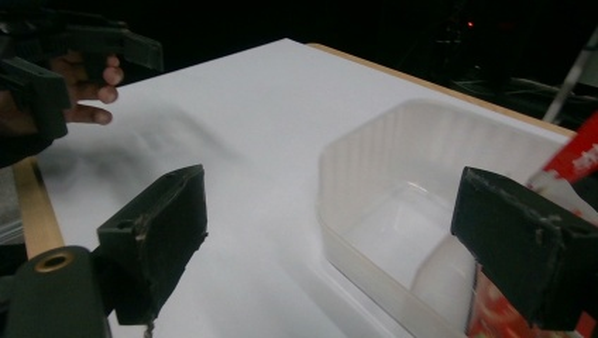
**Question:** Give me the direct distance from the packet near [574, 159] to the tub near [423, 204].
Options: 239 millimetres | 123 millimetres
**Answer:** 123 millimetres

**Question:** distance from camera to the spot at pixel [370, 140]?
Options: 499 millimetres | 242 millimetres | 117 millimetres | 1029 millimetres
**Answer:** 242 millimetres

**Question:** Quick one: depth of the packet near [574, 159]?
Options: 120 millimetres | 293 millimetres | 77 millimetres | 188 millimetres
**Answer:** 188 millimetres

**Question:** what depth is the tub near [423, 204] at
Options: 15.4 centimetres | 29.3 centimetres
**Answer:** 29.3 centimetres

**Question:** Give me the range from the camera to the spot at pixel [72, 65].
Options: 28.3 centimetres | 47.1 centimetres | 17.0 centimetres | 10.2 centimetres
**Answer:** 28.3 centimetres

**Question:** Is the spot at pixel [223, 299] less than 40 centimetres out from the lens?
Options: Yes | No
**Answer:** Yes

